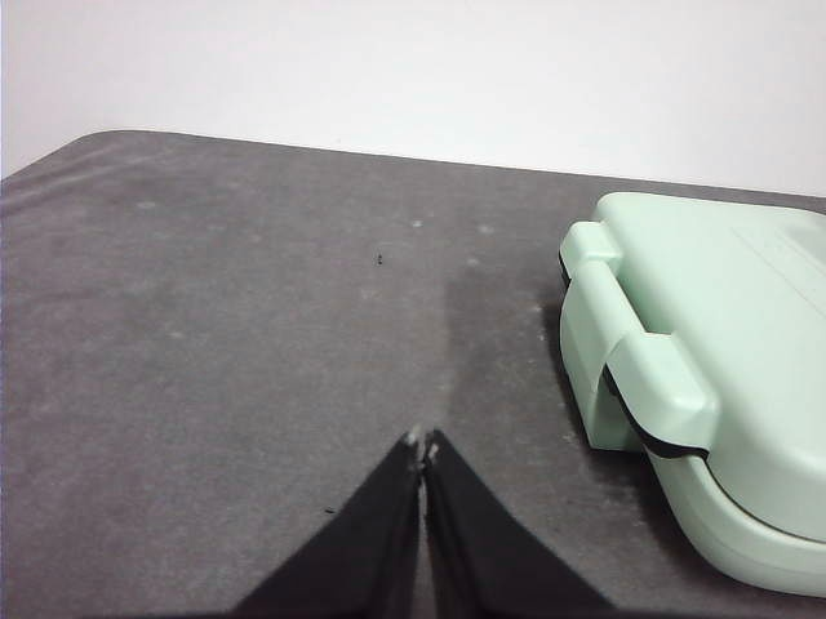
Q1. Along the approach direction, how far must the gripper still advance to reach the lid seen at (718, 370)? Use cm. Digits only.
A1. 10.1

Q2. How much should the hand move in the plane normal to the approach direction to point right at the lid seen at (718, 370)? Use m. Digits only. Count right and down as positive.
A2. [0.114, 0.031]

